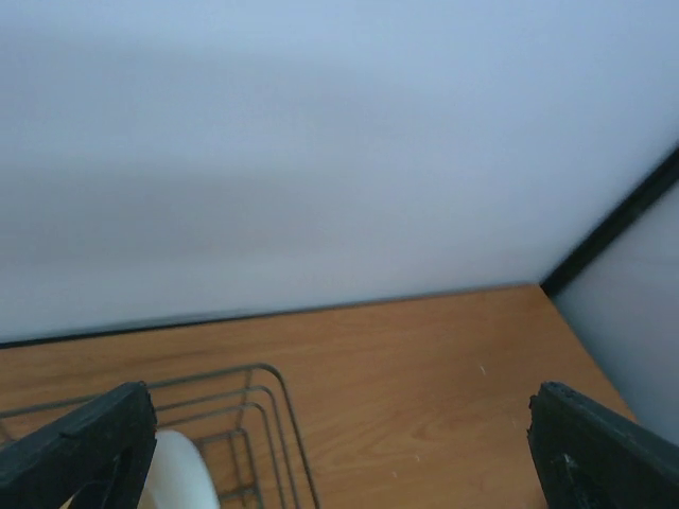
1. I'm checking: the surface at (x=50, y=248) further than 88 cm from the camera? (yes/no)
No
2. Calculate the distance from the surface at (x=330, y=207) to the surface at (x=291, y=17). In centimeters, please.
20.1
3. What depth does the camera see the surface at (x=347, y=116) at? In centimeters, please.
37.7
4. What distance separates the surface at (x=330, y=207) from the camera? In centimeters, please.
45.8
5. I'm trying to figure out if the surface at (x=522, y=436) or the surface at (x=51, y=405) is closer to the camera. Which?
surface at (x=51, y=405)
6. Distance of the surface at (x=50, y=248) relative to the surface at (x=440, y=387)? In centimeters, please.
47.8
